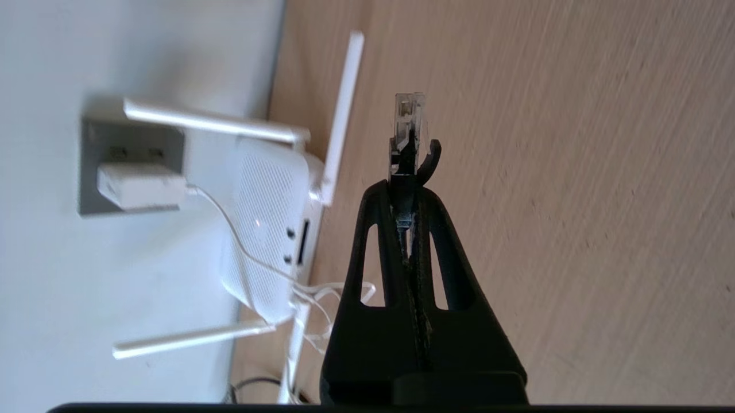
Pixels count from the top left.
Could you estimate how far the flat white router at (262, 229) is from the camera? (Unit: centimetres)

42.2 cm.

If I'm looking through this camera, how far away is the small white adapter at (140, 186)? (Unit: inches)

12.9 in.

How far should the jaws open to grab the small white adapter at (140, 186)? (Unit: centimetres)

4.4 cm.

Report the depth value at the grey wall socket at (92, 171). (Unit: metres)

0.325 m.

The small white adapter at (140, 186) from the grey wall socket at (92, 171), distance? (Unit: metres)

0.042 m.

